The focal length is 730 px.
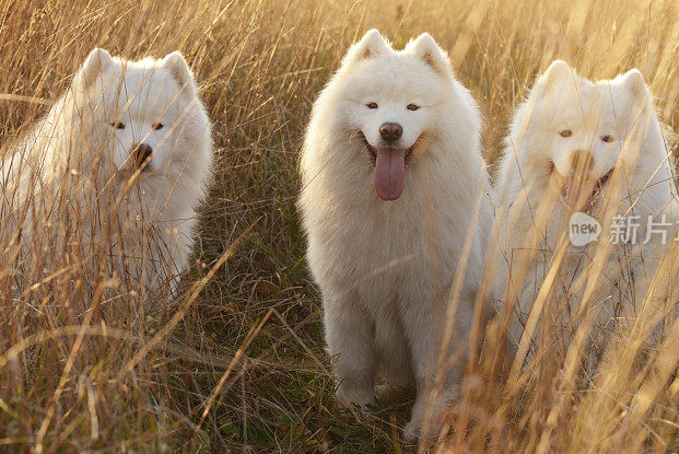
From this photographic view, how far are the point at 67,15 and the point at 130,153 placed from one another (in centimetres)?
105

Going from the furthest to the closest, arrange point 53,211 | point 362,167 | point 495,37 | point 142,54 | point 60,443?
1. point 495,37
2. point 142,54
3. point 362,167
4. point 53,211
5. point 60,443

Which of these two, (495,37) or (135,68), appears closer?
(135,68)

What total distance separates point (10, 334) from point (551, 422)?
1516mm

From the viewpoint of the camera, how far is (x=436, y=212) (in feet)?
9.90

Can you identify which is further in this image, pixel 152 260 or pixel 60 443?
pixel 152 260

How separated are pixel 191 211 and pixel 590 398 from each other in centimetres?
211

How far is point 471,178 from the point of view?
10.2ft

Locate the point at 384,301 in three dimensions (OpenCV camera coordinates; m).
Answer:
(0.19, 0.31, 3.05)

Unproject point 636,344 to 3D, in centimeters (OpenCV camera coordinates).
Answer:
(84, 33, 204)

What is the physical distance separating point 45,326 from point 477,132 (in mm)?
1896

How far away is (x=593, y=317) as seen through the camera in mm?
2386

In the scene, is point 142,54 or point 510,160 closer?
point 510,160

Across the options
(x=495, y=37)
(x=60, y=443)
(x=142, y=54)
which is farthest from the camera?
(x=495, y=37)

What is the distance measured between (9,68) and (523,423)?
8.27 feet

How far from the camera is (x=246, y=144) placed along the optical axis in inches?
165

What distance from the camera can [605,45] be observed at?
384cm

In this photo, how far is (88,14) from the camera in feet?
11.1

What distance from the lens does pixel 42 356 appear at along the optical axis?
211 cm

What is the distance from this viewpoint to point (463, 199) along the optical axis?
3079mm

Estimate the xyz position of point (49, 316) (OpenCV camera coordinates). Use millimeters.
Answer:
(-825, 256, 2129)

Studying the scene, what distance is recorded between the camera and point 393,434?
285cm

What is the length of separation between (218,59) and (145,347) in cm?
269
